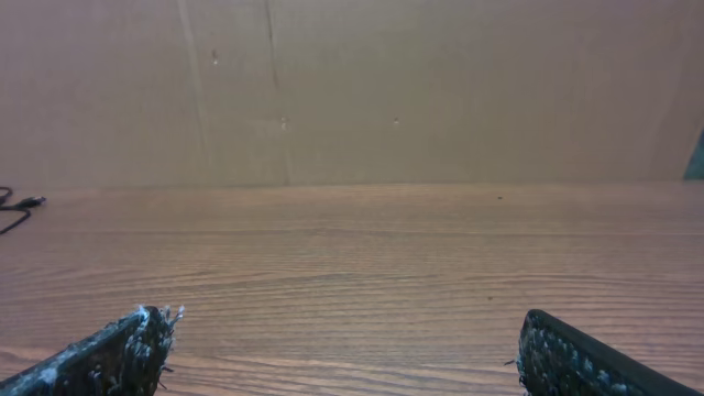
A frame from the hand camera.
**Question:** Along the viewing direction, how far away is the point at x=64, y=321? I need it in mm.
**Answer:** The point at x=64, y=321 sits about 366 mm away.

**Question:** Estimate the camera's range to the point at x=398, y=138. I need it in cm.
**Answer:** About 60.4 cm.

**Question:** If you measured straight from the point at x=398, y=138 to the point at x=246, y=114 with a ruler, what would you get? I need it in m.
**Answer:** ~0.263 m

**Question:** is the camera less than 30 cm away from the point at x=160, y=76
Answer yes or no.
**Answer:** No.

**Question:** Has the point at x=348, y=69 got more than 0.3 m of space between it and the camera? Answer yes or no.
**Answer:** Yes.

